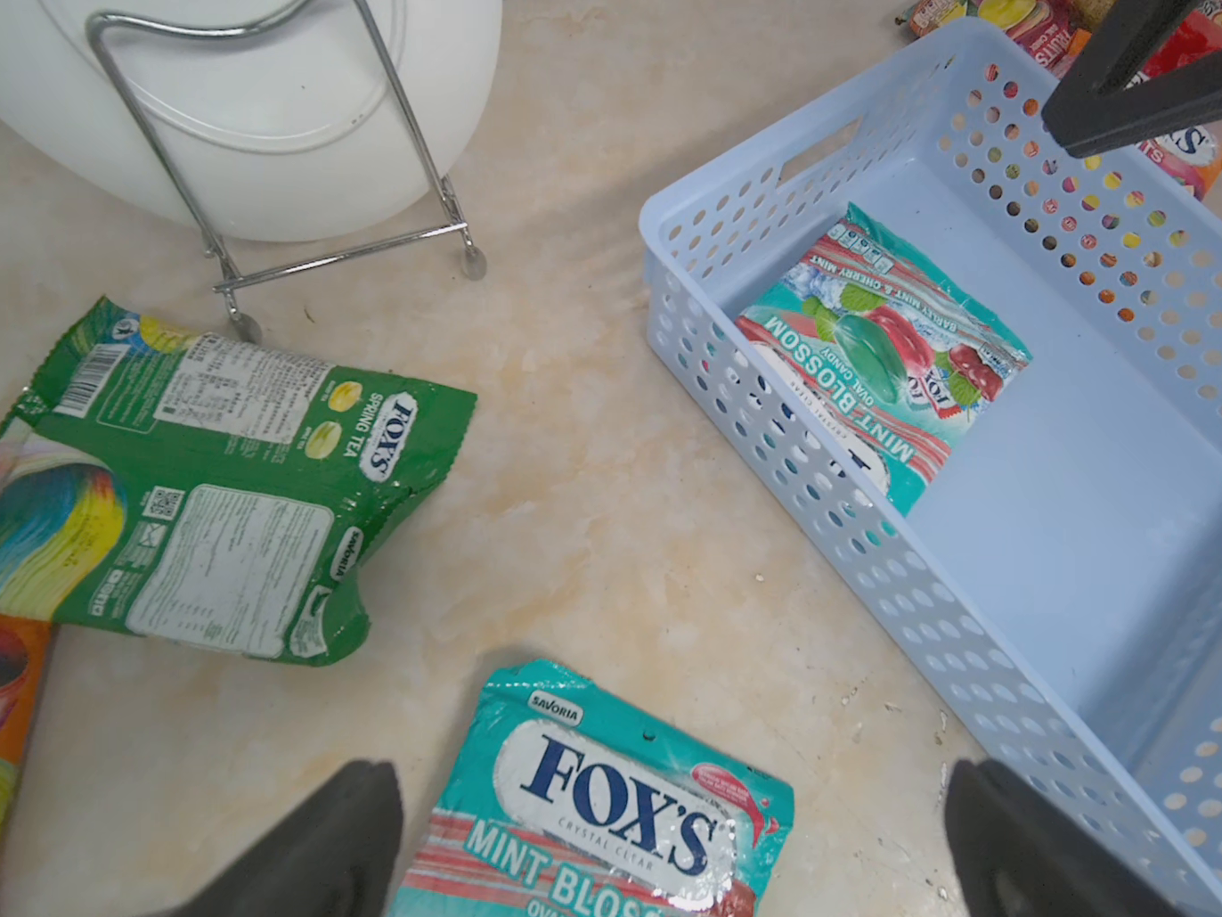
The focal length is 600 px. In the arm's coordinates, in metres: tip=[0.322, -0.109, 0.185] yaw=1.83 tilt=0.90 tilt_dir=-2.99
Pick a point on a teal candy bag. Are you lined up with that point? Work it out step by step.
Teal candy bag: pixel (602, 831)
Going straight down, the gripper lands at: (603, 748)
Offset right in the image: about 0.000 m
Offset up in the image: about -0.027 m
Image right, in the arm's axes = (cos(yaw), sin(yaw)) = (cos(1.83), sin(1.83)) = (-0.256, 0.967)
Image up, in the arm's axes = (-sin(yaw), cos(yaw)) = (-0.967, -0.256)
Move = offset right * image right + offset up * image up = 0.000 * (-0.256, 0.967) + (-0.027) * (-0.967, -0.256) = (0.026, 0.007) m
Target = tip + move = (0.322, -0.109) + (0.026, 0.007) = (0.348, -0.102) m
Distance to move = sqrt(0.026^2 + 0.007^2) = 0.027 m
Lined up (within 0.02 m)? 0.027 >= 0.02, so no
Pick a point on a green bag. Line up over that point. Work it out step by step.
Green bag: pixel (181, 497)
Going straight down, the gripper lands at: (603, 748)
Offset right in the image: about -0.176 m
Offset up in the image: about 0.087 m
Image right, in the arm's axes = (cos(yaw), sin(yaw)) = (cos(1.83), sin(1.83)) = (-0.256, 0.967)
Image up, in the arm's axes = (-sin(yaw), cos(yaw)) = (-0.967, -0.256)
Move = offset right * image right + offset up * image up = -0.176 * (-0.256, 0.967) + 0.087 * (-0.967, -0.256) = (-0.039, -0.192) m
Target = tip + move = (0.322, -0.109) + (-0.039, -0.192) = (0.283, -0.301) m
Distance to move = sqrt((-0.039)^2 + (-0.192)^2) = 0.196 m
Lined up before moving (within 0.02 m)? 0.196 >= 0.02, so no
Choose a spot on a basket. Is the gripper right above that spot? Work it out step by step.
Basket: pixel (1196, 530)
Going straight down, the gripper lands at: (603, 748)
Offset right in the image: about 0.317 m
Offset up in the image: about 0.096 m
Image right, in the arm's axes = (cos(yaw), sin(yaw)) = (cos(1.83), sin(1.83)) = (-0.256, 0.967)
Image up, in the arm's axes = (-sin(yaw), cos(yaw)) = (-0.967, -0.256)
Move = offset right * image right + offset up * image up = 0.317 * (-0.256, 0.967) + 0.096 * (-0.967, -0.256) = (-0.174, 0.282) m
Target = tip + move = (0.322, -0.109) + (-0.174, 0.282) = (0.148, 0.173) m
Distance to move = sqrt((-0.174)^2 + 0.282^2) = 0.331 m
Lined up (within 0.02 m)? 0.331 >= 0.02, so no
